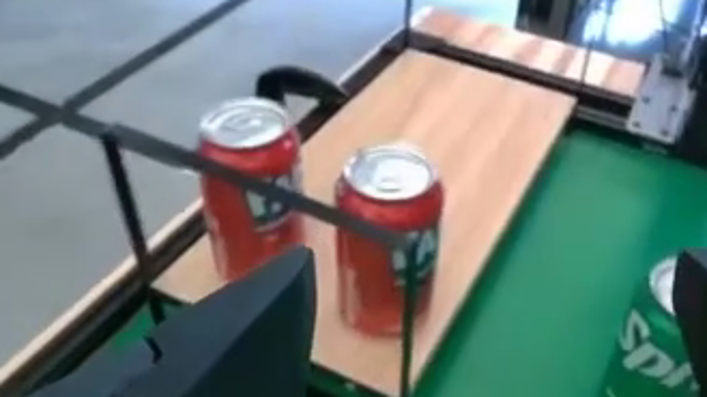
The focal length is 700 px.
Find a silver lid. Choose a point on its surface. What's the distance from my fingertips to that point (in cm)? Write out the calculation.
Where the fingertips would meet: at (497, 280), depth ≈ 11.0 cm
Silver lid: at (246, 123), depth ≈ 44.1 cm
Forward = object depth − fingertip depth = 44.1 − 11.0 = 33.1 cm
Right of the fingertips ≈ -12.8 cm
Down from the fingertips ≈ -4.1 cm
Straight-line distance = √(forward² + right² + down²) = √(33.1² + (-12.8)² + (-4.1)²) = 35.7 cm
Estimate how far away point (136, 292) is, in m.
0.52
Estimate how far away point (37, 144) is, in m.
2.02
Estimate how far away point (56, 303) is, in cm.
155.6
